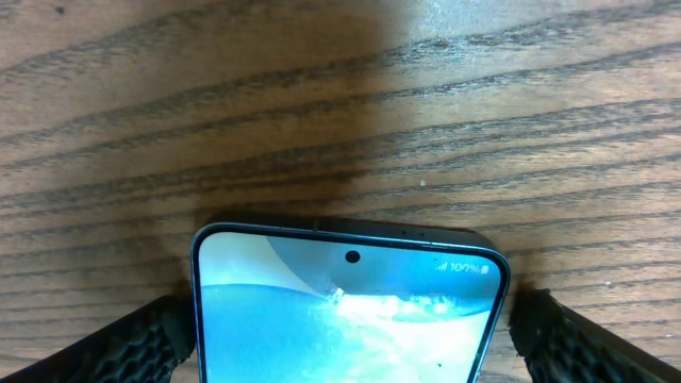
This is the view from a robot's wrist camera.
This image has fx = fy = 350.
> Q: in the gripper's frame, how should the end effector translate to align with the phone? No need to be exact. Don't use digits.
Right by zero centimetres, up by one centimetre
